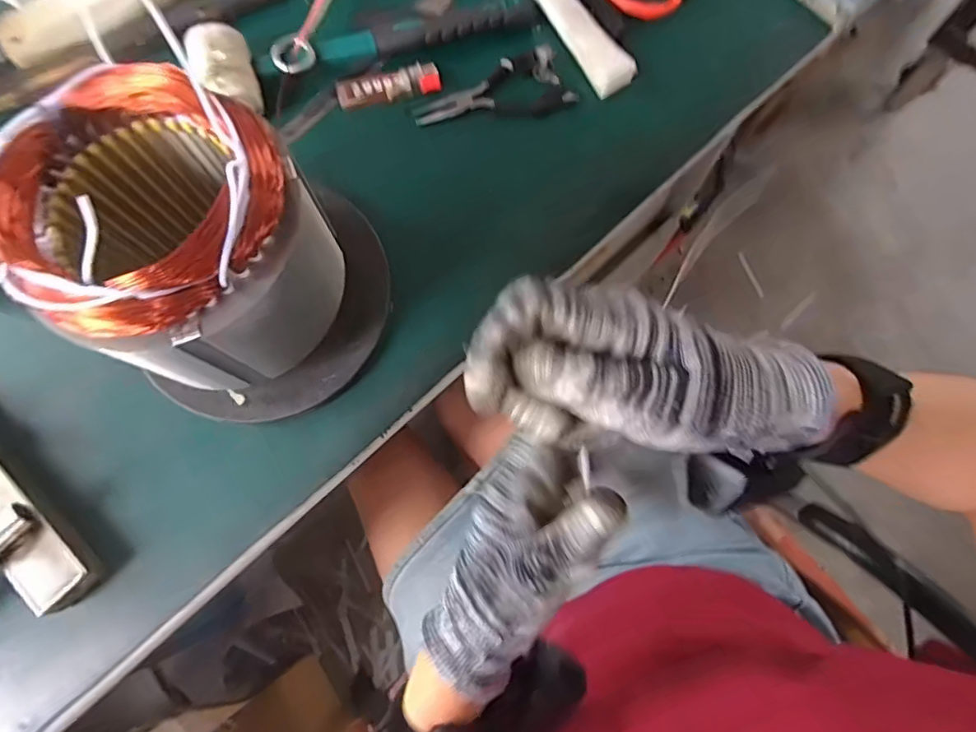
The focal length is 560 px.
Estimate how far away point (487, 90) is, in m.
0.476
